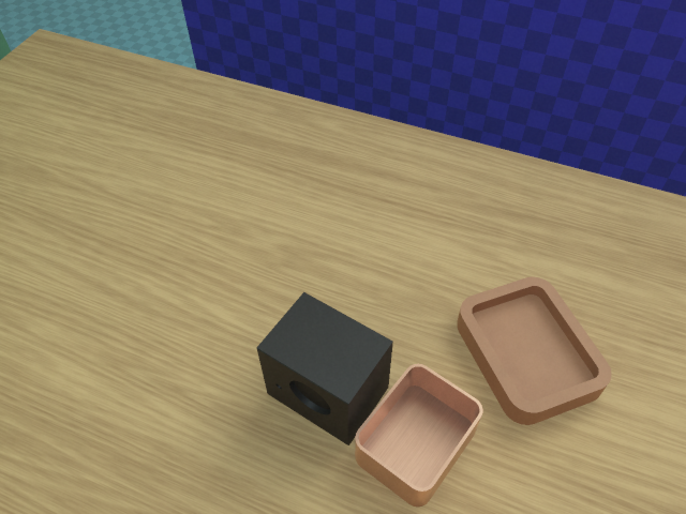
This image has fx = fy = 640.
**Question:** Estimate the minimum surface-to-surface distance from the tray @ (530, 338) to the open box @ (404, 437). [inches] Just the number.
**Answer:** 0.8

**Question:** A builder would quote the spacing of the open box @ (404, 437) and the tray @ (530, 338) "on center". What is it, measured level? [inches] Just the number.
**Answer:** 3.8

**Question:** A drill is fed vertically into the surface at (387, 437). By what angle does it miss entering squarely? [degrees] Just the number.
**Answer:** 0

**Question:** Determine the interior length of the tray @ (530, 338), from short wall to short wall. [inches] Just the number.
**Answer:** 2.9

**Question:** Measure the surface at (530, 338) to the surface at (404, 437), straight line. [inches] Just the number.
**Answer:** 4.2

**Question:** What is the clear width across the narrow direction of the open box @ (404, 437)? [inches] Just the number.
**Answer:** 1.8

